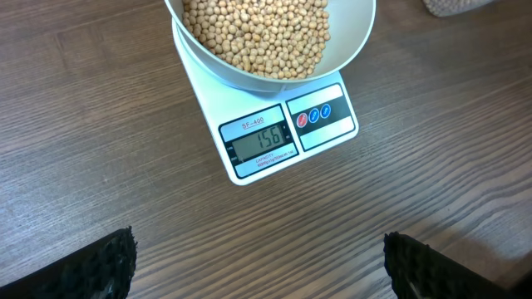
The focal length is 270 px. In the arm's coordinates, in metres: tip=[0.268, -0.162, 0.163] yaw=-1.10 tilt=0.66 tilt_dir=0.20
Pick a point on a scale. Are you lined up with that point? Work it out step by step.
Scale: pixel (272, 128)
Where the gripper would land if it went straight down: (228, 215)
Offset right in the image ≈ 0.039 m
Offset up in the image ≈ 0.085 m
Image right, in the arm's axes = (cos(yaw), sin(yaw)) = (cos(-1.10), sin(-1.10)) = (0.454, -0.891)
Image up, in the arm's axes = (-sin(yaw), cos(yaw)) = (0.891, 0.454)
Move = offset right × image right + offset up × image up = 0.039 × (0.454, -0.891) + 0.085 × (0.891, 0.454) = (0.093, 0.004) m
Goal = tip + move = (0.268, -0.162) + (0.093, 0.004) = (0.361, -0.158) m
Distance to move = √(0.093² + 0.004²) = 0.093 m
Lined up (within 0.02 m)? 0.093 ≥ 0.02, so no
